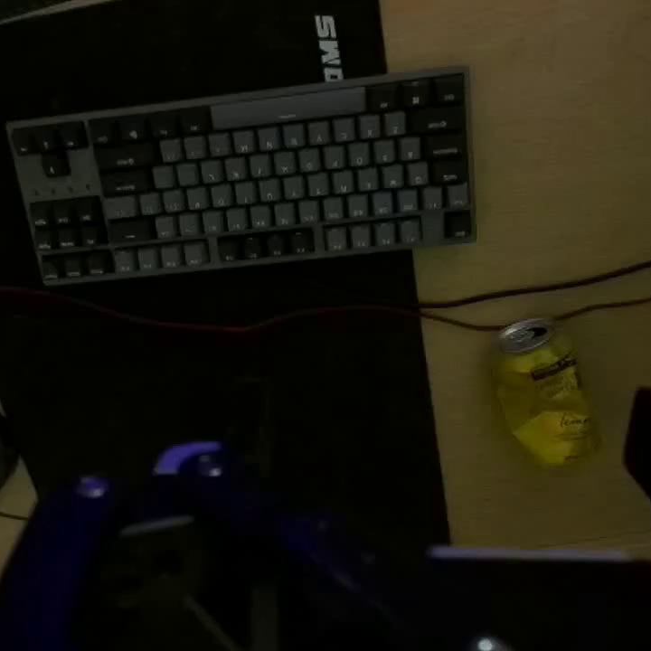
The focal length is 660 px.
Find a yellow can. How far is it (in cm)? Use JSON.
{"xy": [544, 402], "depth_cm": 54.8}
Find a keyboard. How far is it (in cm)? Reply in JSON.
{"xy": [259, 182], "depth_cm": 53.1}
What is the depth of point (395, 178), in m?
0.523
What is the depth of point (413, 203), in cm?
52.5
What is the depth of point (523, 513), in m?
0.652
